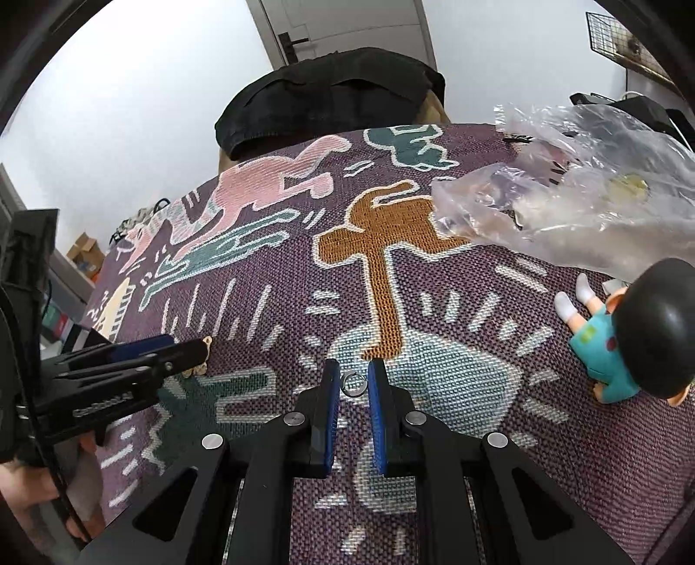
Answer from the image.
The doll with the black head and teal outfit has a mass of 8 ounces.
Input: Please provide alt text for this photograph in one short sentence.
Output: A gripper reaches over a purple patterned cloth on which a doll and a clear plastic bag are lying.
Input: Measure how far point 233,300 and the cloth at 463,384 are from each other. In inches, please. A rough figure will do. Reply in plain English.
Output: About 7 inches.
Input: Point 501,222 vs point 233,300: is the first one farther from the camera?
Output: No.
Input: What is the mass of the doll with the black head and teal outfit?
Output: The doll has a mass of 8 ounces.
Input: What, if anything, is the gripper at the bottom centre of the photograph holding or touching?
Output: A small silver-coloured ring
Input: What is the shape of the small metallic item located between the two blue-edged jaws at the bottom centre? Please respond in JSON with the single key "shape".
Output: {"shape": "ring"}
